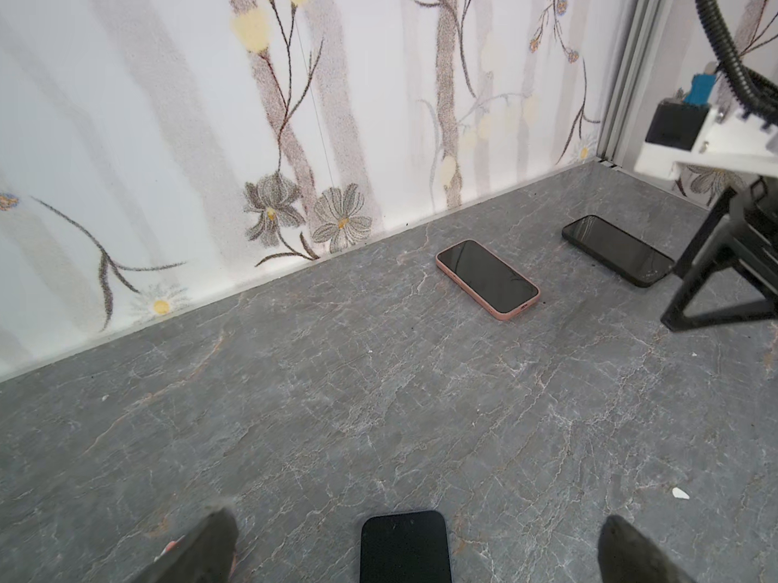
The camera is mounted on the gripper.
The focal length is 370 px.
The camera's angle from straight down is 50 degrees.
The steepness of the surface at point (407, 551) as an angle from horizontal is 2 degrees.
